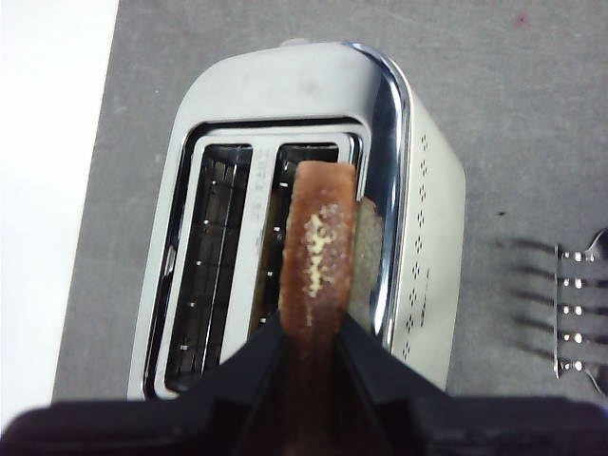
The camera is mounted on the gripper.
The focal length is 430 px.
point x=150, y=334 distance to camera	25.9 cm
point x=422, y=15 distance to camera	39.7 cm
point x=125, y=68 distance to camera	59.0 cm
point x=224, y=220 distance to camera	27.3 cm
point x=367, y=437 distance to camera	8.2 cm
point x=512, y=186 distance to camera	33.9 cm
